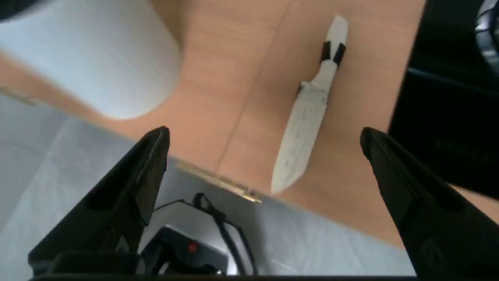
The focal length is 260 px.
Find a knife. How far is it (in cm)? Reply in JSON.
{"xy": [310, 102], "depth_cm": 37.2}
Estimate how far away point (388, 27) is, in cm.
41.2
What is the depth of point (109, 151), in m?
1.285
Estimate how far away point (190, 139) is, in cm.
38.9
